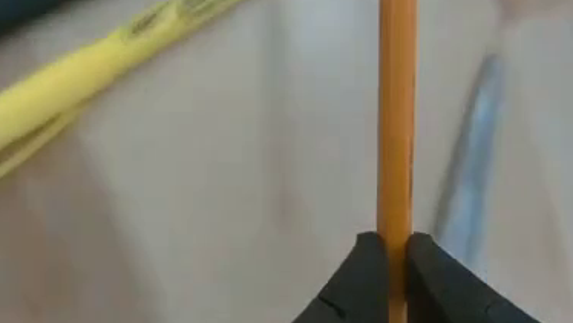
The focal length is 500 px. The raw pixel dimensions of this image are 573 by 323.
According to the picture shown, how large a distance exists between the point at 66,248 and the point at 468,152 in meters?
0.124

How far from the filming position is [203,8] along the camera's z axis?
0.139m

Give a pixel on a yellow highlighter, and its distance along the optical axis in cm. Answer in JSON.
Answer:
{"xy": [51, 106], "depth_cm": 13.0}

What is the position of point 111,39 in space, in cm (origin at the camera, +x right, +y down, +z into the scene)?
(-4.4, -3.1, 13.3)

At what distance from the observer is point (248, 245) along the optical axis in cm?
14.9

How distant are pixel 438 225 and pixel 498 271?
3.0 centimetres

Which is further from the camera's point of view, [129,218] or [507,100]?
[507,100]

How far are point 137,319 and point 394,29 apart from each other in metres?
0.105

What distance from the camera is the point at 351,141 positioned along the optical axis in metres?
0.153

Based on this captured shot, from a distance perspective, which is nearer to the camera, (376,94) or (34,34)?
(34,34)

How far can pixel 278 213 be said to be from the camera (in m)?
0.150

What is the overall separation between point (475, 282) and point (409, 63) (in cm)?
4.3

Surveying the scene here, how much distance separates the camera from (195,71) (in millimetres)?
142

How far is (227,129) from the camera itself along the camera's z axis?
5.72 inches

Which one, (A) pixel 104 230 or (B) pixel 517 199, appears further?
(B) pixel 517 199

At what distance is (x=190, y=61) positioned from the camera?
14.2 centimetres

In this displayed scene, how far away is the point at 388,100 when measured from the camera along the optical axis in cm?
9.5

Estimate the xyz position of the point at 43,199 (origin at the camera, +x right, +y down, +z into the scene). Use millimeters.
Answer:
(-63, 10, 137)
